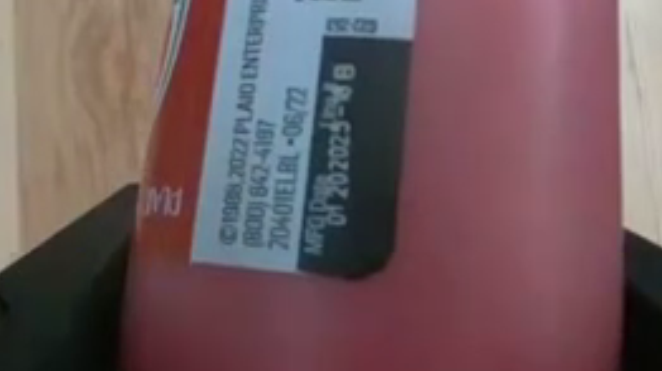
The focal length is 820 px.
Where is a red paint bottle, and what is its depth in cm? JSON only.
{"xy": [370, 336], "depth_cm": 6.4}
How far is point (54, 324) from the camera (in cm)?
6.7
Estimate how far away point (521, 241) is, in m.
0.07
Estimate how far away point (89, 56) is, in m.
0.19
